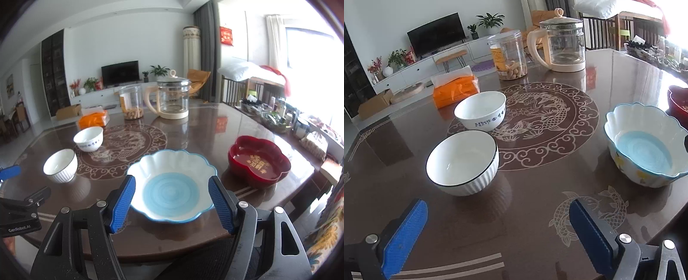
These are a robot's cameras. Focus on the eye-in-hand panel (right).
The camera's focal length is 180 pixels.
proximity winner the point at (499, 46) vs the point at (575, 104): The point at (575, 104)
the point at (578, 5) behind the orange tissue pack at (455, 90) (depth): 114.5cm
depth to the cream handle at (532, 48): 53.2cm
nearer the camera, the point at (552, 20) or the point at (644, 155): The point at (644, 155)
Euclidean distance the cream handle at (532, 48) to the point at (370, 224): 63.9cm
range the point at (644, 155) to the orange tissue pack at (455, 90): 51.7cm
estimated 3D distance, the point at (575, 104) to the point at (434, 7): 297.1cm
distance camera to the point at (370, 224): 23.7cm
